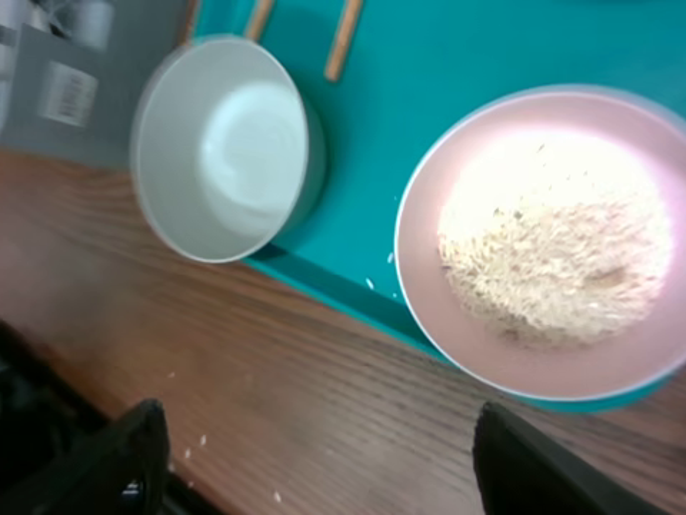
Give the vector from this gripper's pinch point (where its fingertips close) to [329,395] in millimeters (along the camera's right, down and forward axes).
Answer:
(-4, 51, 192)

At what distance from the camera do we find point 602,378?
18.5 cm

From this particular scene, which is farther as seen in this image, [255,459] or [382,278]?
[255,459]

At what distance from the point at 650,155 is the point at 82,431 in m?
0.411

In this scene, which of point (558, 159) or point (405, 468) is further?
point (405, 468)

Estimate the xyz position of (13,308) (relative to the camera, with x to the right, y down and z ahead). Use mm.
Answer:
(-317, 49, 426)

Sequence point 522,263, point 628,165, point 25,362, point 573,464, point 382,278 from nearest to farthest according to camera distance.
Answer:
point 573,464, point 628,165, point 522,263, point 382,278, point 25,362

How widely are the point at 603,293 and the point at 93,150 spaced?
12.17 inches

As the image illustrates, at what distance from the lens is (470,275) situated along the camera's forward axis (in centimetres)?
22.7

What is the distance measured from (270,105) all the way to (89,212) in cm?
19.8

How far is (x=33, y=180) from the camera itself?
400mm

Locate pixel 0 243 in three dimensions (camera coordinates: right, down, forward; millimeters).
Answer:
(-332, -13, 428)

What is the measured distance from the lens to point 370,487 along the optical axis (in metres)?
0.279

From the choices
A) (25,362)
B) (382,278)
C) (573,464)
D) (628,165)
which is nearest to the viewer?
(573,464)

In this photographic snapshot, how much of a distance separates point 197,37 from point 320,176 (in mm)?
131

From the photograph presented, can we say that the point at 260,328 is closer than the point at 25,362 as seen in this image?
Yes

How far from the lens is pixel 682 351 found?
16.8cm

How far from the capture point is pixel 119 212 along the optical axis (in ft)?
1.165

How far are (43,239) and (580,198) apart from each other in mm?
419

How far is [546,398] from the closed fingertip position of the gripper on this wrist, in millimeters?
127

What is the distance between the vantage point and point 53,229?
0.392m

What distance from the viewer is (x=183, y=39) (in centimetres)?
31.6

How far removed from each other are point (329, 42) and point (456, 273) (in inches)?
5.98

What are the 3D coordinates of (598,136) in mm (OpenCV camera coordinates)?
(106, -50, 197)

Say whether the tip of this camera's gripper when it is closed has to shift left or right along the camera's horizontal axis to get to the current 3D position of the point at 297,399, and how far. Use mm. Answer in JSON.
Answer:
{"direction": "left", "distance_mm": 24}

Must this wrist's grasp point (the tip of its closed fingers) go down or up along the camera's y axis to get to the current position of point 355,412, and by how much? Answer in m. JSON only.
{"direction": "down", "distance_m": 0.059}

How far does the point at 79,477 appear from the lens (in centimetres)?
6.2
